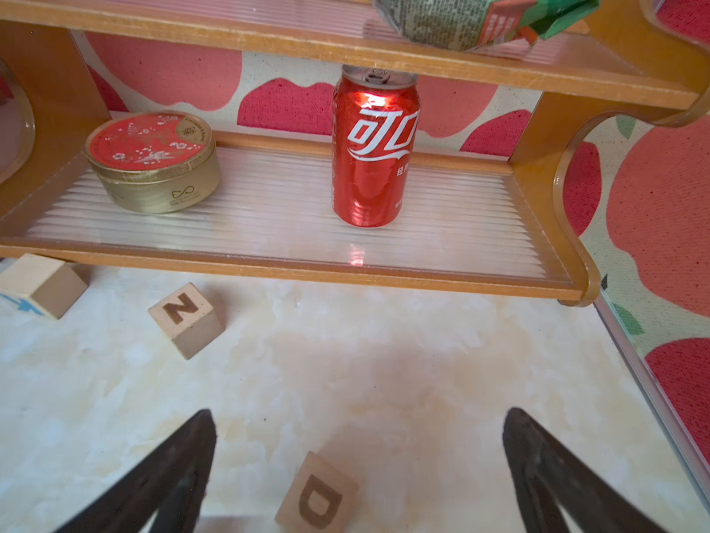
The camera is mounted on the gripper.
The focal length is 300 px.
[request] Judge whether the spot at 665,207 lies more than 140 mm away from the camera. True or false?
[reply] True
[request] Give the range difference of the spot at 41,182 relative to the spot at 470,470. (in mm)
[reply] 81 mm
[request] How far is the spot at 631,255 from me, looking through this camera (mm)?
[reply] 318 mm
